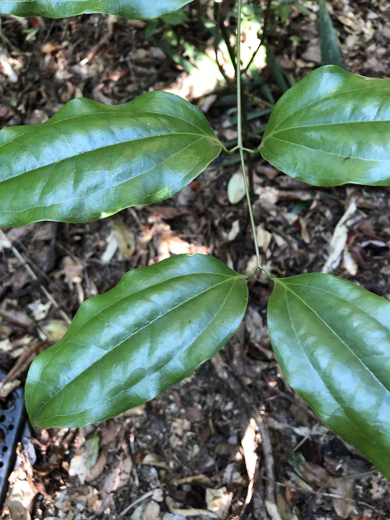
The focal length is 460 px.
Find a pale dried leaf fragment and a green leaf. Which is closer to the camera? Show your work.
Pale dried leaf fragment: pixel (339, 239), depth ≈ 41.7 cm
Green leaf: pixel (136, 340), depth ≈ 23.6 cm
Depths: 23.6 < 41.7
Closer to the camera: green leaf
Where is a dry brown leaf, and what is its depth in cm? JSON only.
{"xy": [249, 458], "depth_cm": 36.4}
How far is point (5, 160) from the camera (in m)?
0.24
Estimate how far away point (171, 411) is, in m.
0.39
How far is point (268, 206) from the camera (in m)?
0.45
